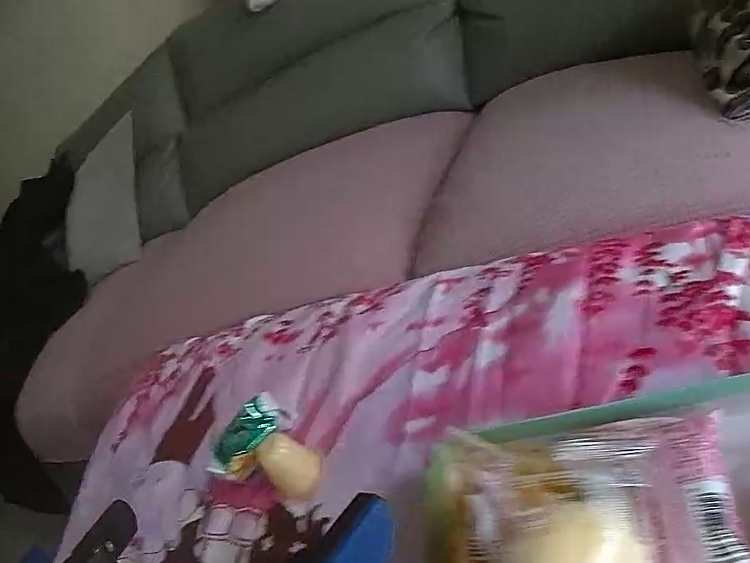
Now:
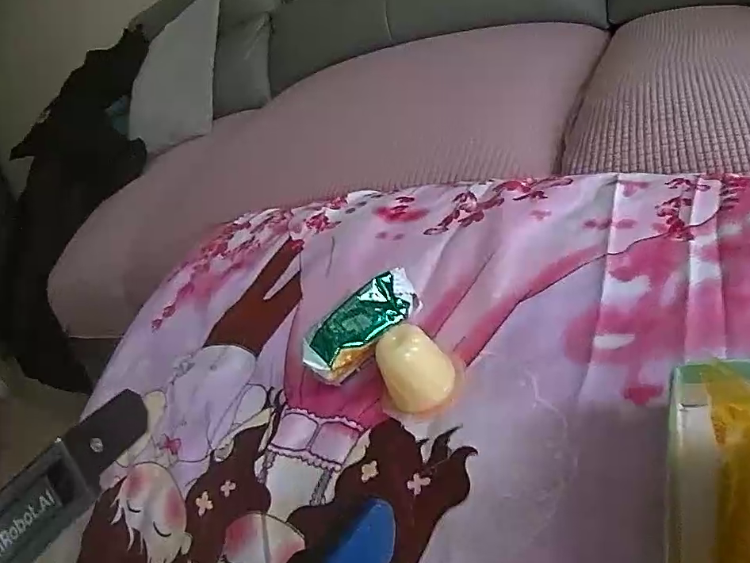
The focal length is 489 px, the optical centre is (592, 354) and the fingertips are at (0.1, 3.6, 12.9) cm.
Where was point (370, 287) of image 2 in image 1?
[246, 409]
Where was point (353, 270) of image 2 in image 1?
[247, 390]
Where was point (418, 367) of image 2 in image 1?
[285, 465]
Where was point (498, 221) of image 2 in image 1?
[346, 336]
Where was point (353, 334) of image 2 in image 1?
[238, 446]
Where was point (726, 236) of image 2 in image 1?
[514, 317]
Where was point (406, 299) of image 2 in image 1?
[272, 414]
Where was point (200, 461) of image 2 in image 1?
[158, 552]
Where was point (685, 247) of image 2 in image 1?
[479, 334]
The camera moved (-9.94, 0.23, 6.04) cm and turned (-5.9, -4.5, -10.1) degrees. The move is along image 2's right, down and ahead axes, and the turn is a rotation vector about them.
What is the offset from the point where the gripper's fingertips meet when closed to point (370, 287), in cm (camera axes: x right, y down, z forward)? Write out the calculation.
Match in image 1: (246, 409)
Lens distortion: too large to triangulate
Depth ≈ 22.1 cm
Right of the camera ≈ -10.9 cm
Down from the camera ≈ -3.3 cm
Offset = (right, down, depth) - fingertips = (-10.9, -3.3, 22.1) - (0.1, 3.6, 12.9) = (-11.0, -6.9, 9.2) cm
Would closing now pinch that exact spot? no
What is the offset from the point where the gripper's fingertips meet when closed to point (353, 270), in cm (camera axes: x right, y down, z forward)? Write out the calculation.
Match in image 1: (247, 390)
Lens distortion: too large to triangulate
Depth ≈ 30.0 cm
Right of the camera ≈ -16.2 cm
Down from the camera ≈ -5.8 cm
Offset = (right, down, depth) - fingertips = (-16.2, -5.8, 30.0) - (0.1, 3.6, 12.9) = (-16.3, -9.4, 17.1) cm
Would closing now pinch that exact spot? no
